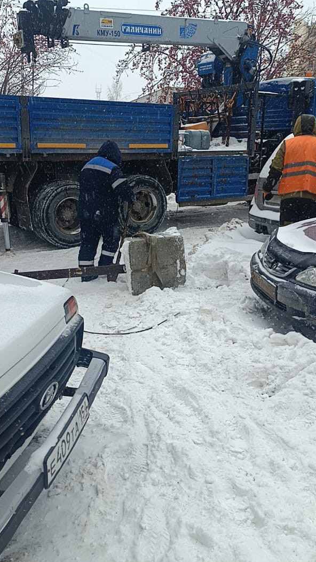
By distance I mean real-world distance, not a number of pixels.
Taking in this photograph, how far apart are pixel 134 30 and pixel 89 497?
7.80 metres

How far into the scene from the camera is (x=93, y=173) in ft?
17.9

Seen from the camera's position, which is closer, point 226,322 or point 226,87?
point 226,322

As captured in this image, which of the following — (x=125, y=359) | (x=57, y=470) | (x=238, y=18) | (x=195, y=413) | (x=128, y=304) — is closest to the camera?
(x=57, y=470)

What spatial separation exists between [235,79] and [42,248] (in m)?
5.32

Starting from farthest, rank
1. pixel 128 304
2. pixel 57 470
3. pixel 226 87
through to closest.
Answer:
pixel 226 87 → pixel 128 304 → pixel 57 470

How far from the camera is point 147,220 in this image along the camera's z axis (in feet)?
26.5

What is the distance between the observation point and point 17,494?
5.39 ft

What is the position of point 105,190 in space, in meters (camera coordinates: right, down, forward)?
(-0.61, -1.05, 5.50)

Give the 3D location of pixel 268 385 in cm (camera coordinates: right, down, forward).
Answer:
(73, 69, 315)

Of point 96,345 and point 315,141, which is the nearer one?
point 96,345

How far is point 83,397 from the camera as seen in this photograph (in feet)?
7.36

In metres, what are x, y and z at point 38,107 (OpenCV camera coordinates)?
(-1.66, -2.41, 6.56)

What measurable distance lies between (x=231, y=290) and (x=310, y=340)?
5.14 ft

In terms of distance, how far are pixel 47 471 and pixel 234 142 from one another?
8.65 meters

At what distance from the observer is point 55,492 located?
2.37 meters

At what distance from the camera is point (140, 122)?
7.54 meters

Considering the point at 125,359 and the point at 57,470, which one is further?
the point at 125,359

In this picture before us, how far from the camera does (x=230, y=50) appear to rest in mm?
9227

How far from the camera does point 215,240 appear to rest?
6.50m

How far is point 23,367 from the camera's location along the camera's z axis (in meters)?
1.85

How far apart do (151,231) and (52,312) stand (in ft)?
19.6

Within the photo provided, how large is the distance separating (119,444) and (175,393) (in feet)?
1.98
